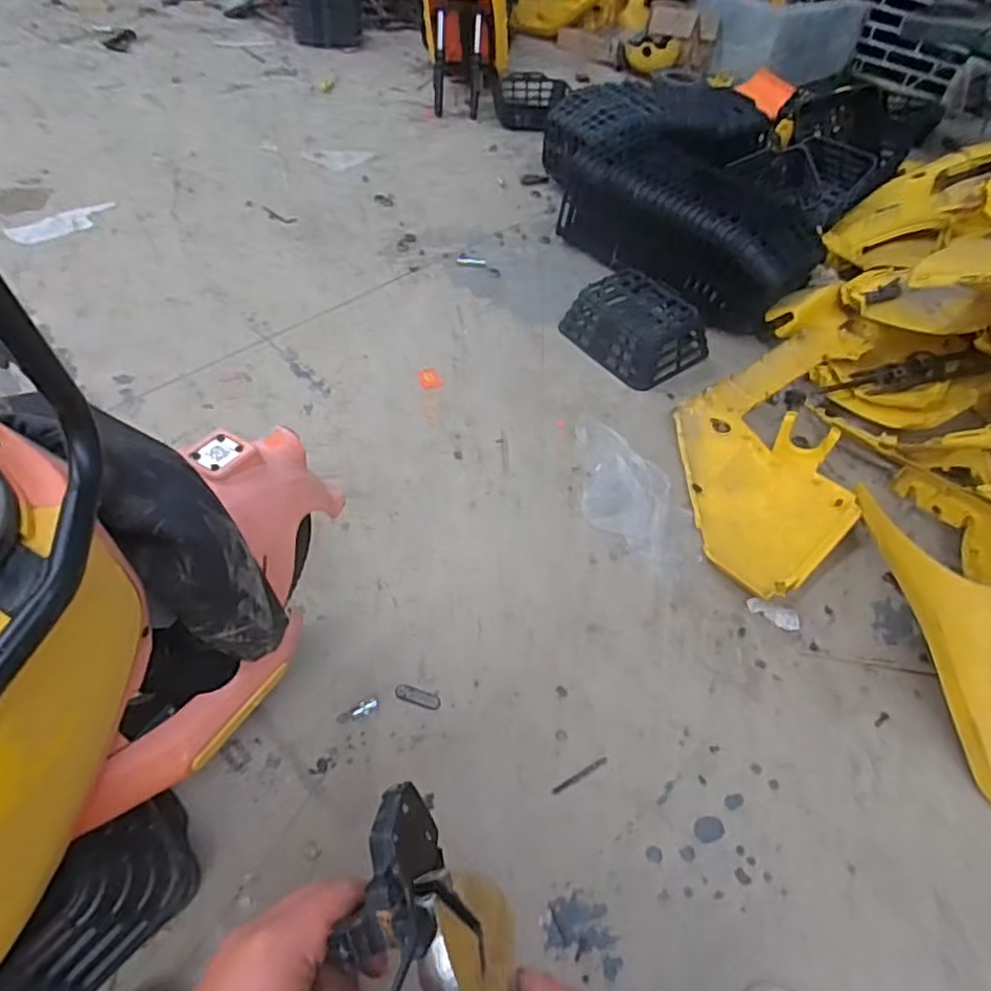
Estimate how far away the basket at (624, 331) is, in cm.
157.8
